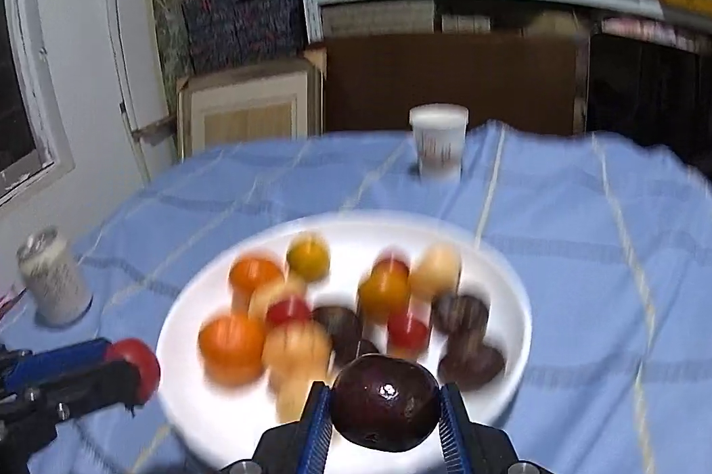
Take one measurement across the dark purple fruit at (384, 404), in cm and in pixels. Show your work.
Real size ≈ 2.8 cm
Endpoints: (374, 449), (396, 358)
Size in the image = √((396 - 374)² + (449 - 358)²) = 94 px
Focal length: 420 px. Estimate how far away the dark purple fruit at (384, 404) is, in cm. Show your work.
Distance = focal length × real size / size in the image = 420 × 2.8 / 94 = 12.5 cm
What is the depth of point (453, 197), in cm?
48.2
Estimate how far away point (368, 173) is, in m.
0.551
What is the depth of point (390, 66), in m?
1.221
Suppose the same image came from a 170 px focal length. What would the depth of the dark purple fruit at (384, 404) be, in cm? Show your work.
Distance = focal length × real size / size in the image = 170 × 2.8 / 94 = 5.1 cm
